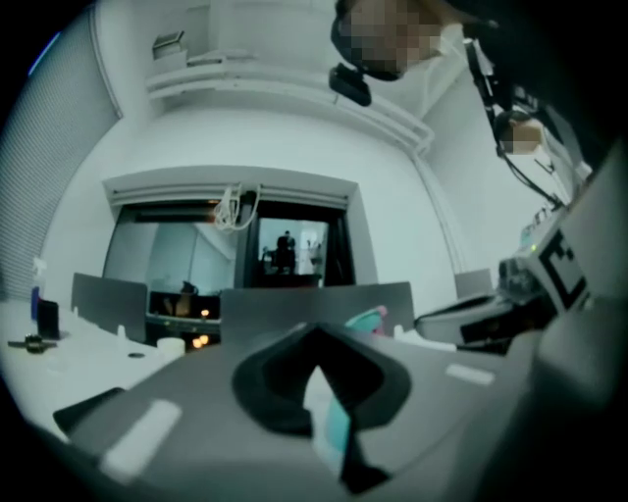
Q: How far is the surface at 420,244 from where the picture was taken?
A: 103.7 cm.
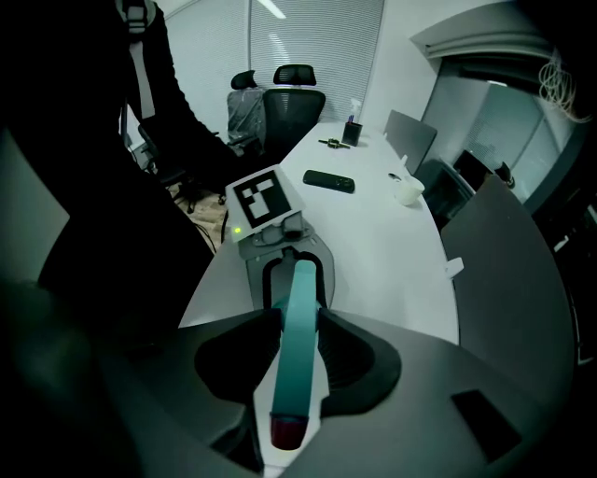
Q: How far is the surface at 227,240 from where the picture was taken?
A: 29.7 cm.
